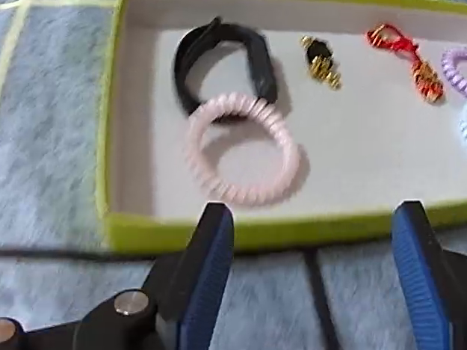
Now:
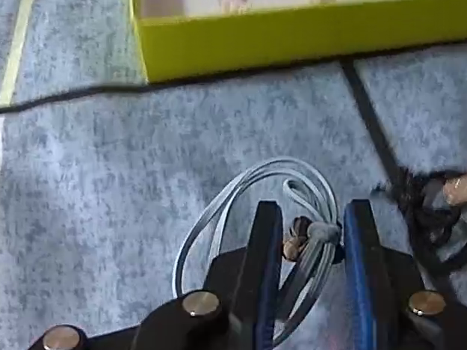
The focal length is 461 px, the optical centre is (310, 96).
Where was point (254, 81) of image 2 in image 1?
hidden
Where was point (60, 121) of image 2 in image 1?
[25, 284]
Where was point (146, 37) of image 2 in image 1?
[115, 230]
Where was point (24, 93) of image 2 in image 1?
out of view
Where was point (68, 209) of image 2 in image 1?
out of view
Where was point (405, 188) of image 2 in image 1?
out of view
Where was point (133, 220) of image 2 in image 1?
out of view
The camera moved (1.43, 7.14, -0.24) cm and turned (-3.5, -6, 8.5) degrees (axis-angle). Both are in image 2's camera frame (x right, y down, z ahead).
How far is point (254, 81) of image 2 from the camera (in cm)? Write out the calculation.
In image 1: hidden, so can't triangulate
Depth ≈ 19.2 cm
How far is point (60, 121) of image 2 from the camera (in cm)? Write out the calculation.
In image 1: (25, 284)
Lens distortion: too large to triangulate
Depth ≈ 16.9 cm
